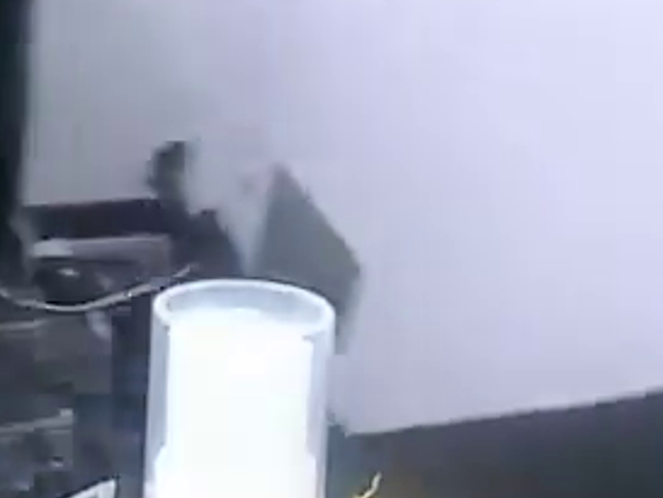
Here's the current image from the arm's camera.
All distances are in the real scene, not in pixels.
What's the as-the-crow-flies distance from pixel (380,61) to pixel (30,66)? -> The 3D distance between pixel (380,61) and pixel (30,66) comes to 2.7 ft.
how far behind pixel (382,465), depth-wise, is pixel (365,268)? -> The difference in camera distance, pixel (365,268) minus pixel (382,465), is 2.5 ft.
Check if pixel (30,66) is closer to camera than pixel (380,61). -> no
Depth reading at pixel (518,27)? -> Pixel (518,27) appears at a camera distance of 3.5 ft.
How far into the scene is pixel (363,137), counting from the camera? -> The estimated depth of pixel (363,137) from the camera is 4.4 ft.
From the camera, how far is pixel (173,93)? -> The distance between the lens and pixel (173,93) is 6.2 ft.
